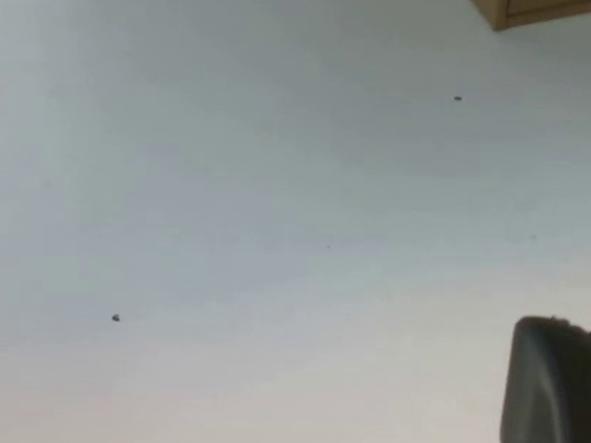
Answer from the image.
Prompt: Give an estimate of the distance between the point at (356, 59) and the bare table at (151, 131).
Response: 10.0 cm

